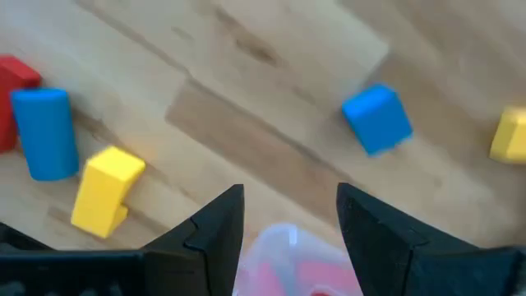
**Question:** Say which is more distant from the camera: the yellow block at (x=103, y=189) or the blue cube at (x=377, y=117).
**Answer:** the yellow block

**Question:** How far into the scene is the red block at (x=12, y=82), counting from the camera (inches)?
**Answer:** 7.1 inches

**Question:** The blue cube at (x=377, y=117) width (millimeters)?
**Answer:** 30 millimeters

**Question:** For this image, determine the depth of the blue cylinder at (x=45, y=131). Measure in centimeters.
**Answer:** 18.0 centimeters

